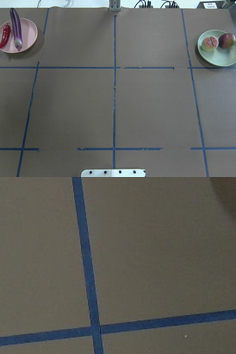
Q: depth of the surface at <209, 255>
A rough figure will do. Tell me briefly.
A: 17 inches, roughly.
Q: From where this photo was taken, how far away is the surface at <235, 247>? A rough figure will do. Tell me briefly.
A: Close to 17 inches.
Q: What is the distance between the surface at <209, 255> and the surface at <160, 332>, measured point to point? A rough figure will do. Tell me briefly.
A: Roughly 4 inches.
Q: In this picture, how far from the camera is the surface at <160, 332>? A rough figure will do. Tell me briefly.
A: About 17 inches from the camera.
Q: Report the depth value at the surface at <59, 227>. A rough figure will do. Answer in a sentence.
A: The camera is 17 inches from the surface at <59, 227>.
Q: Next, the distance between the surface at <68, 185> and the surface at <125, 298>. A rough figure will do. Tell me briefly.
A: Looks like 5 inches.
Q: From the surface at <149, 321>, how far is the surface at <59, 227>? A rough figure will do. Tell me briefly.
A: Straight line: 5 inches.
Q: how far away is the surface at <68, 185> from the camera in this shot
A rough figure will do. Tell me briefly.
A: Approximately 17 inches.
